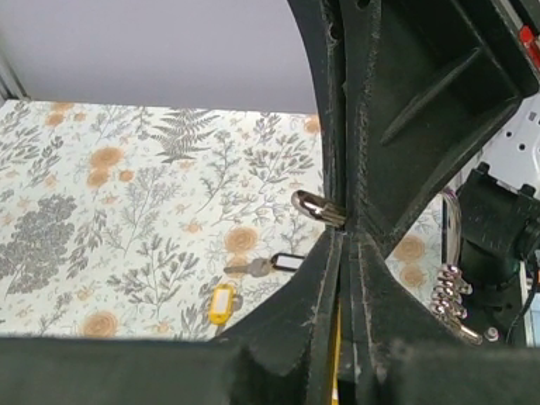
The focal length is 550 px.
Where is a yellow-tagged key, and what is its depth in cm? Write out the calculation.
Position in the image: (222, 298)
Opposite edges: (218, 325), (226, 284)
Apparent span = √((226 - 218)² + (325 - 284)²) = 42 px
Physical span ≈ 4.7 cm
Depth = focal length × physical span / apparent span = 550 × 4.7 / 42 = 61.5 cm
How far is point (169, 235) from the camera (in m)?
0.67
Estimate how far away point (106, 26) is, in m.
0.82
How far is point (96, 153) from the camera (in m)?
0.78
